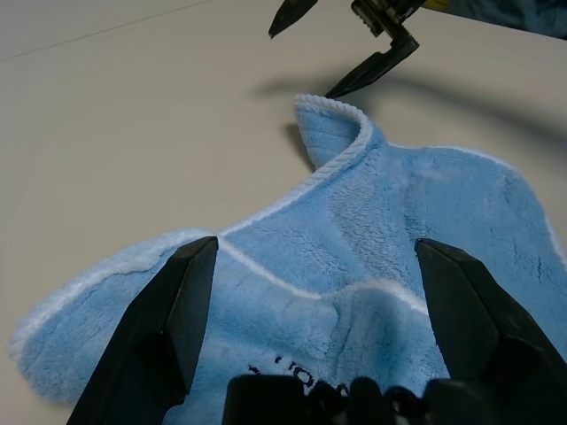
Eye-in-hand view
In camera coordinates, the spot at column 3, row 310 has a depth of 19 centimeters.
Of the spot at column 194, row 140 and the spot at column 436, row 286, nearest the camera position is the spot at column 436, row 286.
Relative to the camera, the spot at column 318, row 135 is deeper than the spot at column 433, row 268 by 17 centimeters.
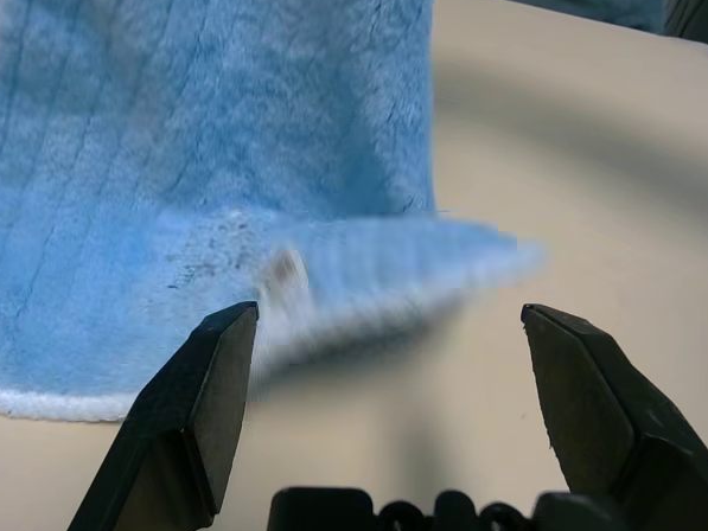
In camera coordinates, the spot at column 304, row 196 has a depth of 26 centimeters.
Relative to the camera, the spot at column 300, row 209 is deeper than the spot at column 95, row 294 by 4 centimeters.
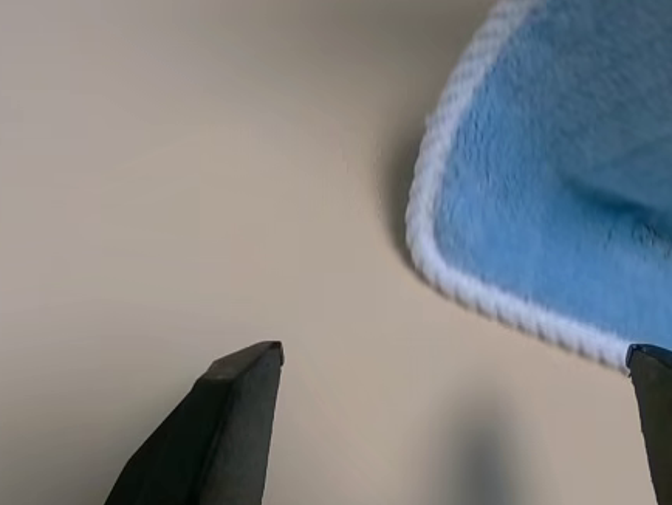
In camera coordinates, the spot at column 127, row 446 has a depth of 16 centimeters.
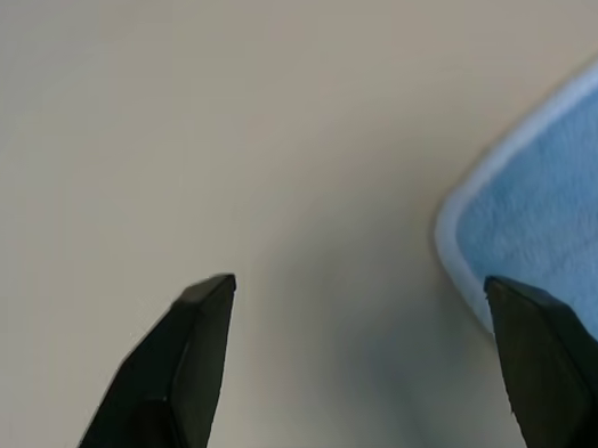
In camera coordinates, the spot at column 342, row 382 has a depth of 20 centimeters.
